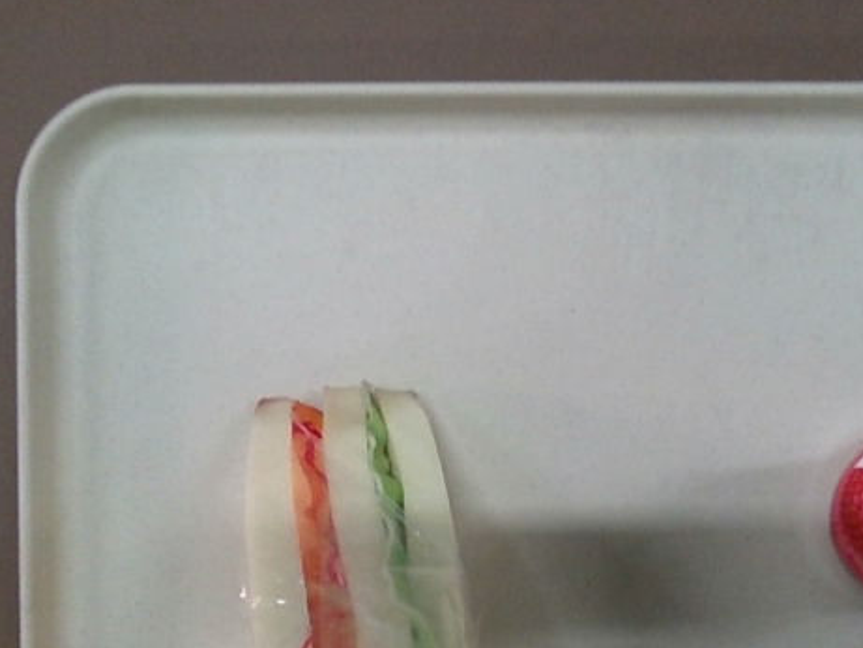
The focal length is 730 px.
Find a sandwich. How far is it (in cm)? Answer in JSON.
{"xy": [367, 630], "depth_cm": 15.1}
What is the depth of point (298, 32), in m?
0.209
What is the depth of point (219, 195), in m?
0.209
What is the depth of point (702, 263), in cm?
20.4
